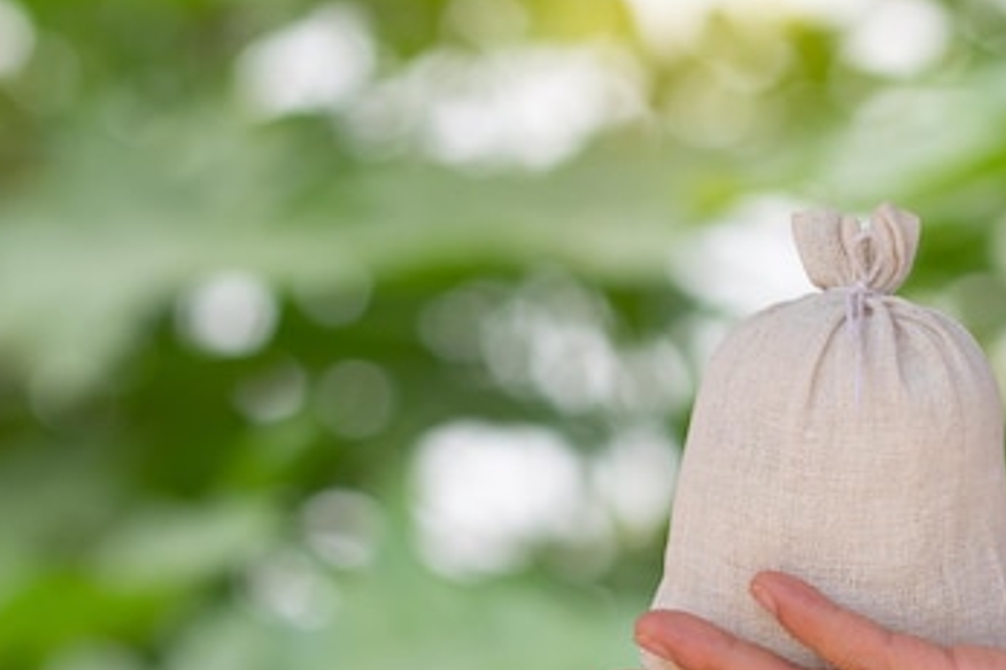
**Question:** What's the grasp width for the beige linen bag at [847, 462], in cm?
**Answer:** 8.5

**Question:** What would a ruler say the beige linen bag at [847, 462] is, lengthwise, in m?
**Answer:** 0.120

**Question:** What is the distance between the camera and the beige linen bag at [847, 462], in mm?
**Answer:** 962

